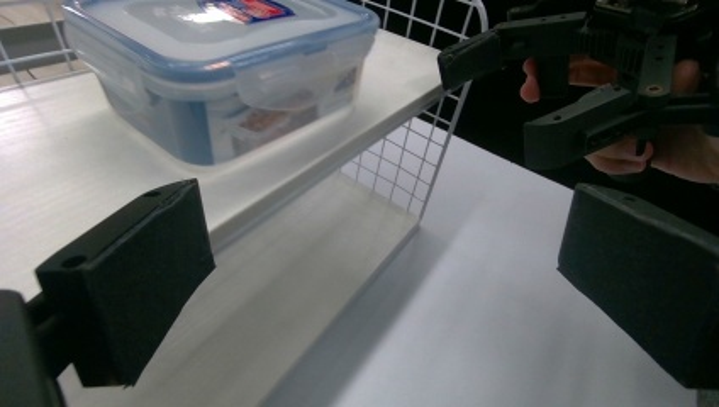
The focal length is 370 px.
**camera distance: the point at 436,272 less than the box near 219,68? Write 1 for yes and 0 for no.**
0

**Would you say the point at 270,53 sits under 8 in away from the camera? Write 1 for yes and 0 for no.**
1

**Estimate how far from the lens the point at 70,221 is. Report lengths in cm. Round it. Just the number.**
13

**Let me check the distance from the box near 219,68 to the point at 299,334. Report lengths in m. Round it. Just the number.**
0.24

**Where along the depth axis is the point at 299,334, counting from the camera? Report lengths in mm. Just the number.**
307

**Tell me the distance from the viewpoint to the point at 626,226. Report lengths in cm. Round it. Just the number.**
8

